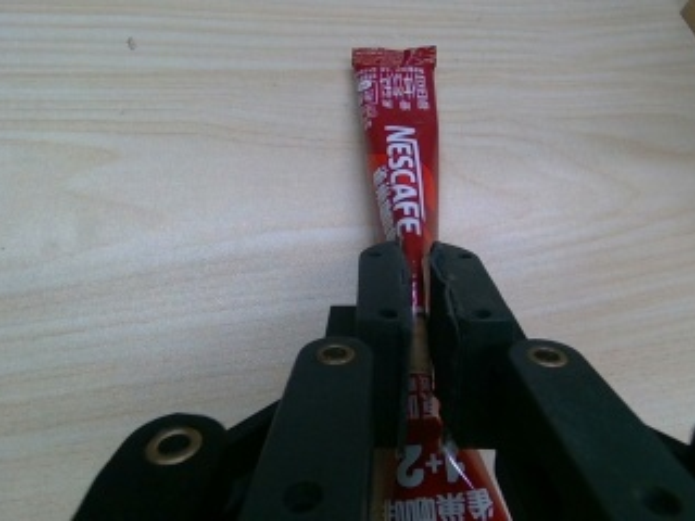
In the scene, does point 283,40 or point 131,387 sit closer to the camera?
point 131,387

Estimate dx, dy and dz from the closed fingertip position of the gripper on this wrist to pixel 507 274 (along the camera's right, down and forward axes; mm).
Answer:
(27, -4, 14)

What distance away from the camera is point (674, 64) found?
0.579 ft

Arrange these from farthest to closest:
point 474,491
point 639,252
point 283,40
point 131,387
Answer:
point 283,40
point 639,252
point 131,387
point 474,491

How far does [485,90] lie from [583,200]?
5.1 cm

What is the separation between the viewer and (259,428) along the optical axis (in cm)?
6.8

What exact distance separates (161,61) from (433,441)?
139 millimetres

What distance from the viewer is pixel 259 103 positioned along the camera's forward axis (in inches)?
5.79

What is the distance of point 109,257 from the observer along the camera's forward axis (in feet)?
0.396

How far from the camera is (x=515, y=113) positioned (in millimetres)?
155

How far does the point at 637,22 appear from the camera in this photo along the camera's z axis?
0.611ft

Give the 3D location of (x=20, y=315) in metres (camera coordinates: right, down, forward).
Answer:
(-0.075, 0.013, 0.113)

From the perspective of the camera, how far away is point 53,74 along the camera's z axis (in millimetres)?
146

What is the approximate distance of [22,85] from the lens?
14.3cm

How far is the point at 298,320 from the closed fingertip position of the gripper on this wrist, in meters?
0.030

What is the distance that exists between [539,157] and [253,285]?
0.320 ft

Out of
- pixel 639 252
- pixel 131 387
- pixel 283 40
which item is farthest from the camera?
pixel 283 40

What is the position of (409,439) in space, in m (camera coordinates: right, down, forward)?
(0.011, 0.031, 0.081)

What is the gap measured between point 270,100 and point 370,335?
0.098m

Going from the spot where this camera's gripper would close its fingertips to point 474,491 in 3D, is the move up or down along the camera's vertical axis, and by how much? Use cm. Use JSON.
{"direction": "down", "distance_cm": 3.1}

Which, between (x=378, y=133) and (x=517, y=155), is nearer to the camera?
(x=378, y=133)

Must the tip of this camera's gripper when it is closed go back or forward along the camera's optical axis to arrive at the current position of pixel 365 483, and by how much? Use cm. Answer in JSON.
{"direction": "back", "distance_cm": 6.4}

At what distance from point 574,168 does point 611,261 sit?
1.33 inches

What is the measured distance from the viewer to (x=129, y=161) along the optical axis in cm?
13.4

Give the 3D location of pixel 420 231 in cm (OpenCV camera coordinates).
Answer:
(1.6, -0.6, 10.2)

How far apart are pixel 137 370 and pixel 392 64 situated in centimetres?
11.1

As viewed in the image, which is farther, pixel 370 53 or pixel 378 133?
pixel 370 53
